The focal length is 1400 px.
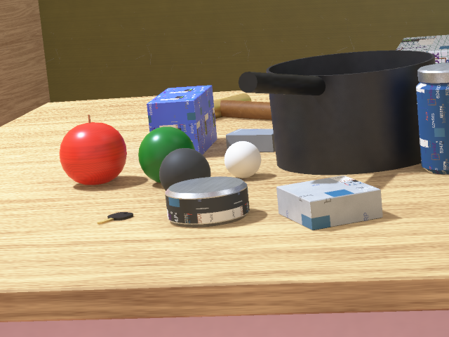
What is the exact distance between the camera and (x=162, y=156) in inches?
62.85

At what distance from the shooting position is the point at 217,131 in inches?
76.97

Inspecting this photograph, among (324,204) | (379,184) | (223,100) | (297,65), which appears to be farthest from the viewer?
(223,100)

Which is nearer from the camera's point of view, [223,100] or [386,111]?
[386,111]

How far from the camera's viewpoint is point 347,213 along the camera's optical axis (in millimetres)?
1359

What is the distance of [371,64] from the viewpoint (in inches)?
68.90

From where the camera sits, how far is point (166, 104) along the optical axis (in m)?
1.763

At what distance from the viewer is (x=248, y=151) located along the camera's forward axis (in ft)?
5.262

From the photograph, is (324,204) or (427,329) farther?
(427,329)

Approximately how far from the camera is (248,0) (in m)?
4.712

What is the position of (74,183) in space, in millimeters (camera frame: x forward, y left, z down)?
(1688, 182, 18)

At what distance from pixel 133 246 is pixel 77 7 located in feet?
12.285

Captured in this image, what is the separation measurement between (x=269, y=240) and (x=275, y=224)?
6.3cm

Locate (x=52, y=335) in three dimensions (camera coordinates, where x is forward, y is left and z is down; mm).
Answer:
(3614, 446, 431)

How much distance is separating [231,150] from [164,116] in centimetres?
18.5

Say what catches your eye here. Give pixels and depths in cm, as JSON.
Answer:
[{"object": "ball", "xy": [243, 159], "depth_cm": 160.1}, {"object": "can", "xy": [207, 201], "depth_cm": 139.6}]

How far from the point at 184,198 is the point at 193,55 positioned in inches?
136.76

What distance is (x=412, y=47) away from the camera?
3.987 m
